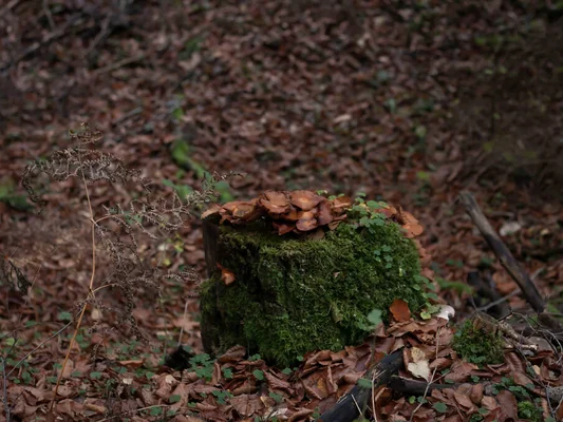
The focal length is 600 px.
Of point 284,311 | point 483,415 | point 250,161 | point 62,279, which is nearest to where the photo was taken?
point 483,415

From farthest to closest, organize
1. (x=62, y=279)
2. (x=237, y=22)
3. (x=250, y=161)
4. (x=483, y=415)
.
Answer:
1. (x=237, y=22)
2. (x=250, y=161)
3. (x=62, y=279)
4. (x=483, y=415)

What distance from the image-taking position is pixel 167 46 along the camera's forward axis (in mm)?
9617

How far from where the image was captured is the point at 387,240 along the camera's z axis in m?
3.48

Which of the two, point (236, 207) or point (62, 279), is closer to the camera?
point (236, 207)

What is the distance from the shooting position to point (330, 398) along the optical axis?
3.06 metres

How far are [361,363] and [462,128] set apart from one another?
5.82 m

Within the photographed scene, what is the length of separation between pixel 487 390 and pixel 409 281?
2.55ft

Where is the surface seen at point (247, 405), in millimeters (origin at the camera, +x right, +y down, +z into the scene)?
(-171, 986, 3059)

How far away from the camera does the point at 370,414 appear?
290 cm

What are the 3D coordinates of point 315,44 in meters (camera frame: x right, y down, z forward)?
(0.55, -2.68, 9.73)

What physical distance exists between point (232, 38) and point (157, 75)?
141 cm

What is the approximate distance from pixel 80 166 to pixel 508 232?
533 centimetres

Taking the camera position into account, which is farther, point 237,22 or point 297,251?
point 237,22

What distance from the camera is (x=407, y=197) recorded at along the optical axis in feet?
24.4

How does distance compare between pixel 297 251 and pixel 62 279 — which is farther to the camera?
pixel 62 279

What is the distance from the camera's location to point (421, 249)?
12.5 ft

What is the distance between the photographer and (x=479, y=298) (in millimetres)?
5651

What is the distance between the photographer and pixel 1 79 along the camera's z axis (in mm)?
8668

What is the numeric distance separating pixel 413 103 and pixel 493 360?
6.13m

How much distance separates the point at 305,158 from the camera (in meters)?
7.95

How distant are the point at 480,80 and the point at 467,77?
270 mm

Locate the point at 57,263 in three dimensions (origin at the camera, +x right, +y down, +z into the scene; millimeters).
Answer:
(-2183, 510, 5936)
